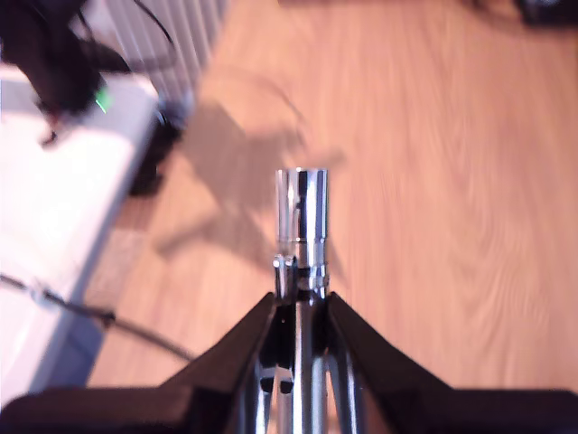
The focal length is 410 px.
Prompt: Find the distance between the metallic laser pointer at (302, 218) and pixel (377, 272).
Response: 23.8 centimeters.

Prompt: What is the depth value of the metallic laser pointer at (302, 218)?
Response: 12.0 centimeters.

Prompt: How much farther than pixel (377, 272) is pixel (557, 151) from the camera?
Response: 7.2 centimeters.

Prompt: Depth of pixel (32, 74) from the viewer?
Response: 38.5 centimeters.

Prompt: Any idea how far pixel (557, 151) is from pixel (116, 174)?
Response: 43.9 centimeters.

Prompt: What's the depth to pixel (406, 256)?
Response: 35.2 centimeters.

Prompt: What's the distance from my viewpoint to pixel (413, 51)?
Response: 50.8 centimeters.

